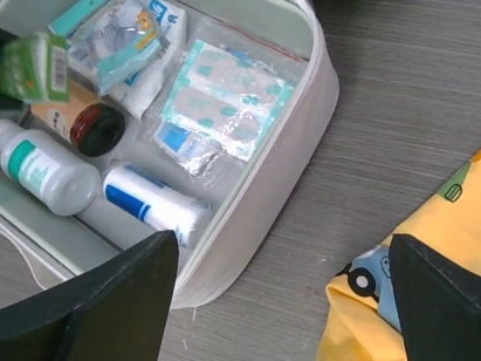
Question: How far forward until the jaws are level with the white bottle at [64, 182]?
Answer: 14.1 cm.

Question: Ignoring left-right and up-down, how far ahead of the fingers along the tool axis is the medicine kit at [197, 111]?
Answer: 18.8 cm.

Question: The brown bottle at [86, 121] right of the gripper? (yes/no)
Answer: No.

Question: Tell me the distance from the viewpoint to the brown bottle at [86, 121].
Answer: 34.5 cm.

